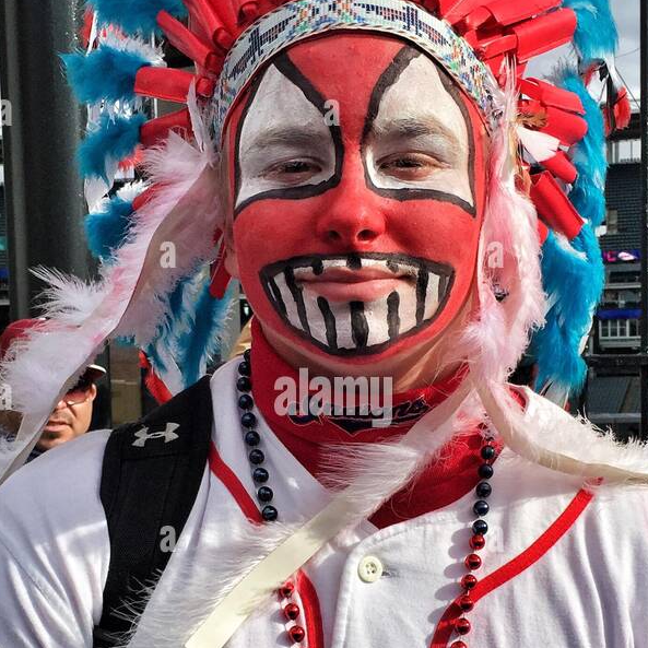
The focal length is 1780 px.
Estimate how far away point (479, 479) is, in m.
1.086
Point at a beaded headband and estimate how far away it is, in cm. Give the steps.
Position in the image: (353, 18)
Endpoints: (228, 51), (468, 45)
Size in the image = √((468 − 228)² + (51 − 45)²) = 240 px
Actual size ≈ 14.8 cm
Distance = focal length × actual size ÷ size in the image = 1780 × 14.8 ÷ 240 = 109.8 cm
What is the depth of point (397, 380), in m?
1.087
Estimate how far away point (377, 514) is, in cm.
107.8
